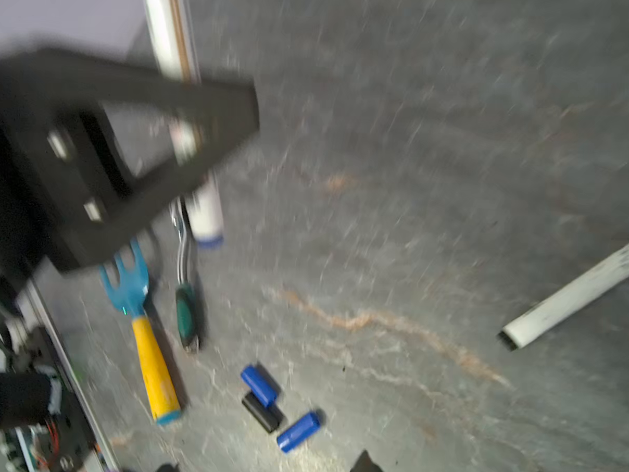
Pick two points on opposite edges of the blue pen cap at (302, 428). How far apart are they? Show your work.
True size ≈ 3.7 cm
Endpoints: (279, 447), (317, 417)
Size in the image = √((317 − 279)² + (447 − 417)²) = 48 px
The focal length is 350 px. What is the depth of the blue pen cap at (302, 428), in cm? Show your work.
Depth = focal length × true size ÷ size in the image = 350 × 3.7 ÷ 48 = 27.0 cm
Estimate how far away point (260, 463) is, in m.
0.285
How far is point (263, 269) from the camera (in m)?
0.319
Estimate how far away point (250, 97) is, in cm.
12.3
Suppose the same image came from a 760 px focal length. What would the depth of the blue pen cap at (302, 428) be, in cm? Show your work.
Depth = focal length × true size ÷ size in the image = 760 × 3.7 ÷ 48 = 58.6 cm
